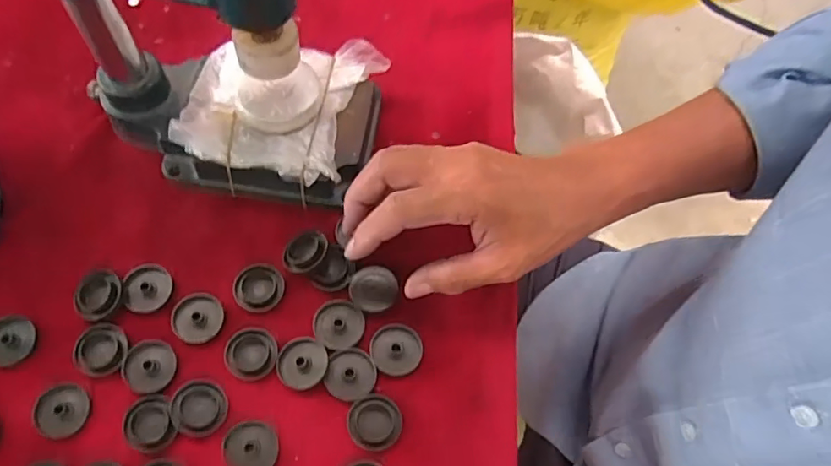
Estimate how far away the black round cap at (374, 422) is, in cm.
32.5
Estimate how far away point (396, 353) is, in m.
0.339
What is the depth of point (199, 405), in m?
0.321
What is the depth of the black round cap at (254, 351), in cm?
33.8
